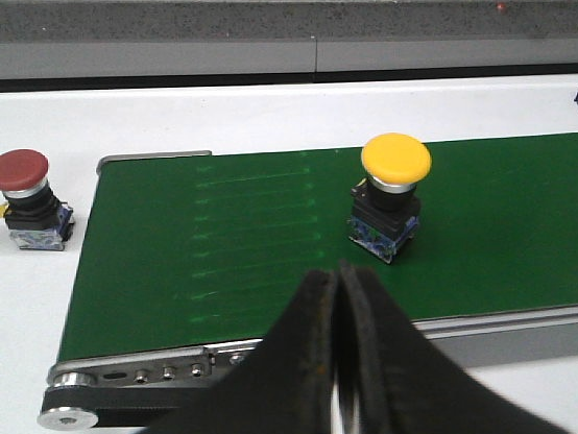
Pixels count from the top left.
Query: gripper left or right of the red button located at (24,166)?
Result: Right.
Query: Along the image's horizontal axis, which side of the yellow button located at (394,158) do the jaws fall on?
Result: Left.
